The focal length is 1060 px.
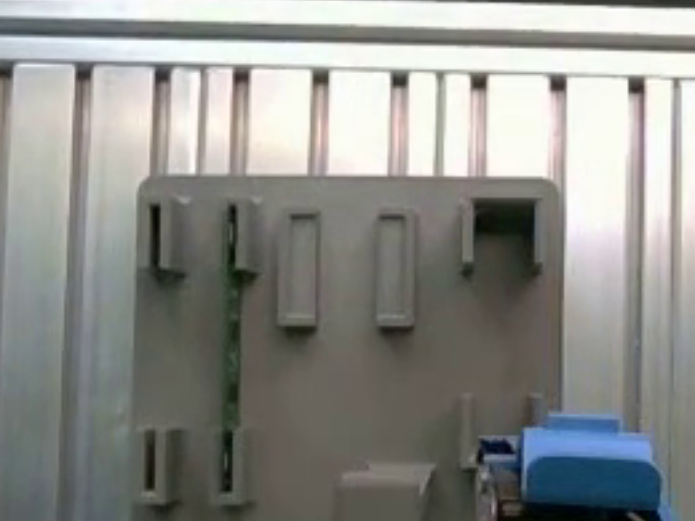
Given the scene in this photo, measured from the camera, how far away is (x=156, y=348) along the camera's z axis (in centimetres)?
53.0

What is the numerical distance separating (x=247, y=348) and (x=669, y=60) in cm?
25.5

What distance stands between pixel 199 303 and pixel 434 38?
6.96 inches

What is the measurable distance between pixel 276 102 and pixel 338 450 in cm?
17.6

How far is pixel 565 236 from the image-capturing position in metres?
0.521

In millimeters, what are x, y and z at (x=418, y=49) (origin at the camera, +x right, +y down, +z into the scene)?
(37, -106, 541)

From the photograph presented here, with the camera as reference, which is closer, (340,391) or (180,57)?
(340,391)

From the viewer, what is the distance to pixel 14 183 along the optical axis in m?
0.558

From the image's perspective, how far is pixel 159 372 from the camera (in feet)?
1.735

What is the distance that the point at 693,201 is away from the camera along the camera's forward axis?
51.6 cm

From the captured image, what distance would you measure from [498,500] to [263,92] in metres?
0.442

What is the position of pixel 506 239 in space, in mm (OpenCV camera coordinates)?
(78, -10, 517)

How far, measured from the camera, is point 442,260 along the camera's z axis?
20.36 inches

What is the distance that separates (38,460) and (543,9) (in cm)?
33.7

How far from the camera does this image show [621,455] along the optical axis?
4.79 inches

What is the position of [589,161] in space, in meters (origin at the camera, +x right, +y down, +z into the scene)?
(0.121, -0.050, 0.525)

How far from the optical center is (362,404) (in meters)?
0.514

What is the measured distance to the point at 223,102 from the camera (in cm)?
55.0

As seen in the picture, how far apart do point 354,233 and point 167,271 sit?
3.58 inches

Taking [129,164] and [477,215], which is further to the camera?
[129,164]
